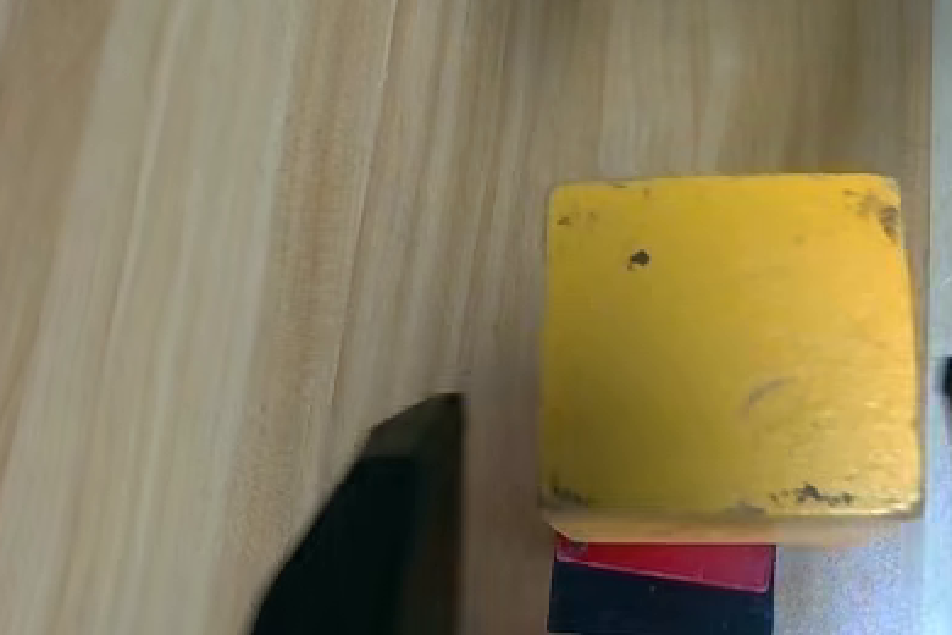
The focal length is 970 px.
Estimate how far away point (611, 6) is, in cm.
24.6
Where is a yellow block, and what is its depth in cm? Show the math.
Position in the image: (731, 379)
Edge pixels: (543, 359), (914, 359)
Apparent size = 914 - 543 = 371 px
Real size: about 3.8 cm
Distance from the camera = focal length * real size / apparent size = 970 * 3.8 / 371 = 9.9 cm
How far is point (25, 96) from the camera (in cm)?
25.7
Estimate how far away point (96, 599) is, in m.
0.225
